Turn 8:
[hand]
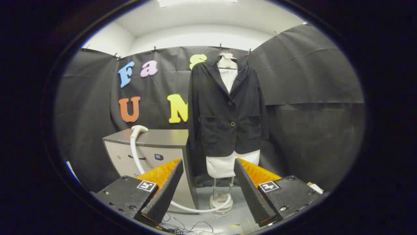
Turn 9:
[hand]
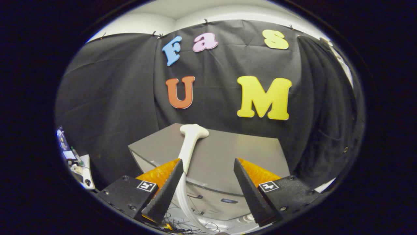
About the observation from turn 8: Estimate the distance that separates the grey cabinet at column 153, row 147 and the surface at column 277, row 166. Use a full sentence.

The grey cabinet at column 153, row 147 and the surface at column 277, row 166 are 100.5 centimeters apart.

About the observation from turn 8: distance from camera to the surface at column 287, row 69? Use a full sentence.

The depth of the surface at column 287, row 69 is 53.4 centimeters.

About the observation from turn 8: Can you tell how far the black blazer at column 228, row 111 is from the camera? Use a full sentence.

The distance from the camera to the black blazer at column 228, row 111 comes out to 54.3 centimeters.

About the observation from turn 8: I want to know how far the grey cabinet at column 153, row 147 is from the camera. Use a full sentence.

The grey cabinet at column 153, row 147 appears at a camera distance of 40.1 centimeters.

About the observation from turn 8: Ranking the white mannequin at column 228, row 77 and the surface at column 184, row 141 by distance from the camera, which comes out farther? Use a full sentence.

Of the pair the white mannequin at column 228, row 77 and the surface at column 184, row 141, the one farther out is the white mannequin at column 228, row 77.

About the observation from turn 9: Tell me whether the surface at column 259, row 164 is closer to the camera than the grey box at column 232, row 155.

Yes.

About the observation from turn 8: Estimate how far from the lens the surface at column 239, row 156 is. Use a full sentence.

The surface at column 239, row 156 appears at a camera distance of 53.5 centimeters.

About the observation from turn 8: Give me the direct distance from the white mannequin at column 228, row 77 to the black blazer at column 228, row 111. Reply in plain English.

Straight-line distance, the white mannequin at column 228, row 77 to the black blazer at column 228, row 111: 22.9 centimeters.

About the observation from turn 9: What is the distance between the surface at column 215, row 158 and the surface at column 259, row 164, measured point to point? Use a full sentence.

The surface at column 215, row 158 and the surface at column 259, row 164 sit about 12.3 centimeters from each other.

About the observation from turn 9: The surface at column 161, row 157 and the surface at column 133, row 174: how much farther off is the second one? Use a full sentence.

The offset in depth of the surface at column 133, row 174 relative to the surface at column 161, row 157 is 44.4 centimeters.

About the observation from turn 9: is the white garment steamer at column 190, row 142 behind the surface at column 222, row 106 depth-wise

No.

